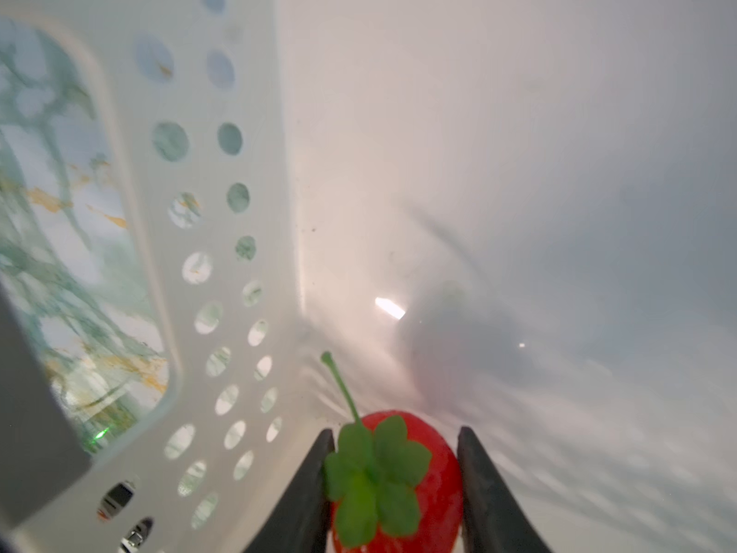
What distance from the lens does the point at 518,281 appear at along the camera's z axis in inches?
3.39

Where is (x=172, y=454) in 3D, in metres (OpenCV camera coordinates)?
(-0.054, 0.046, 0.088)

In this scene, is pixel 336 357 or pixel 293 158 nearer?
pixel 293 158

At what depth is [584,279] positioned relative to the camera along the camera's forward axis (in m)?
0.08

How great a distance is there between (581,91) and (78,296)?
236 mm

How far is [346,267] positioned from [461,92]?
57mm

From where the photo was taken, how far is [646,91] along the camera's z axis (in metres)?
0.06

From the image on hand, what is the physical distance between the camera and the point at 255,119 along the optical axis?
79 mm

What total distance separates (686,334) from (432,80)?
0.09 m

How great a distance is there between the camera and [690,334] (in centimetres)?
7.5

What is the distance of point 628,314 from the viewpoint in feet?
0.26

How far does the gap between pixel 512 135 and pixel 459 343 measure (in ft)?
0.20

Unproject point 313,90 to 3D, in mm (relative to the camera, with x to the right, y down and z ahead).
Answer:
(-14, -46, 82)

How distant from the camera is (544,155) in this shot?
0.07 meters

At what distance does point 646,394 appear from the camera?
8.6cm

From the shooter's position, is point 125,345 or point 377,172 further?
point 125,345

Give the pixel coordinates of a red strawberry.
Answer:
(404, 484)
